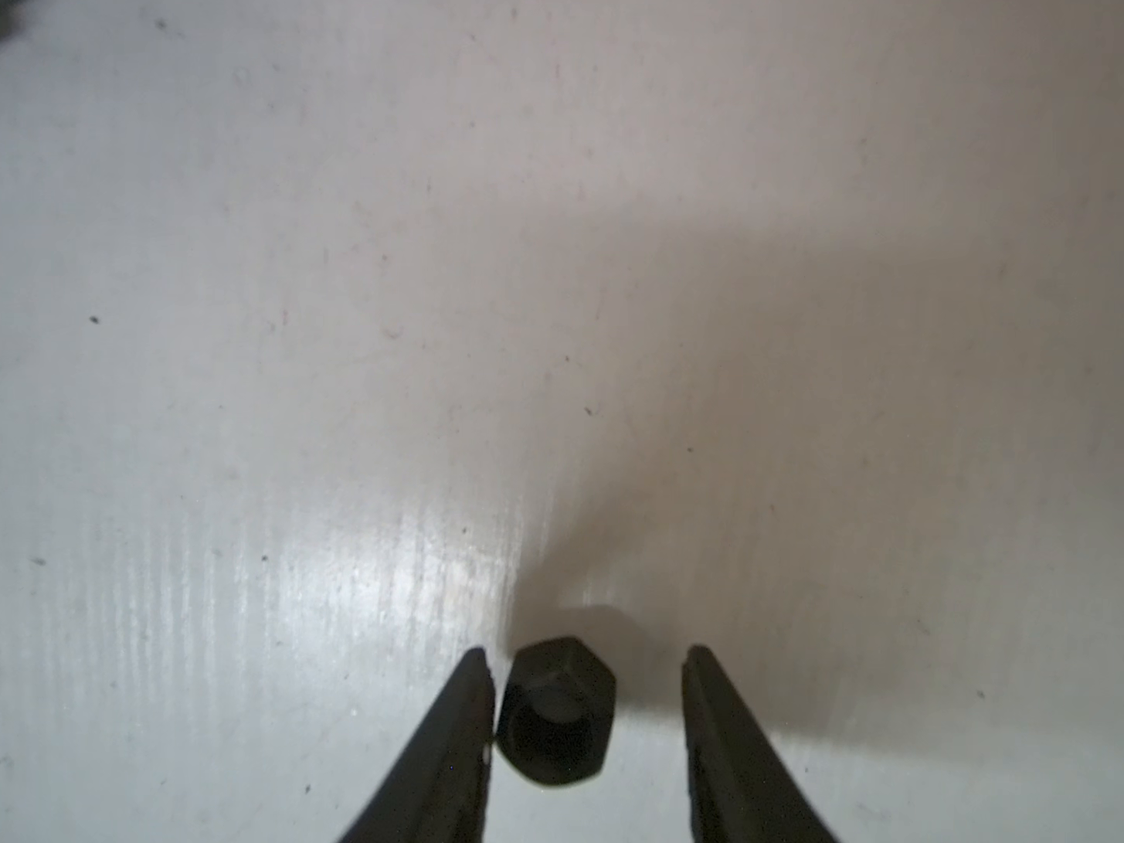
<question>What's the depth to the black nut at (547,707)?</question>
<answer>9.7 cm</answer>
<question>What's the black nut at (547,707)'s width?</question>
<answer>2.0 cm</answer>
